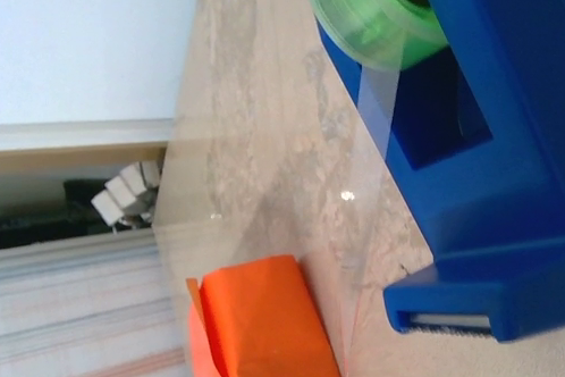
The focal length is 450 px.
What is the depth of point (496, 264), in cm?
10.4
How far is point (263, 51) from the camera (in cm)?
31.9
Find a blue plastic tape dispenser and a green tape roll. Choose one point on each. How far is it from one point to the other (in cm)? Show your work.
Blue plastic tape dispenser: at (533, 151), depth ≈ 9.4 cm
Green tape roll: at (377, 15), depth ≈ 9.7 cm
Offset in the image plane ≈ 4.5 cm
Depth offset = 9.7 − 9.4 = 0.3 cm
Distance = √(offset in the image plane² + depth offset²) = √(4.5² + 0.3²) = 4.5 cm
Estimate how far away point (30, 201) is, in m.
3.411
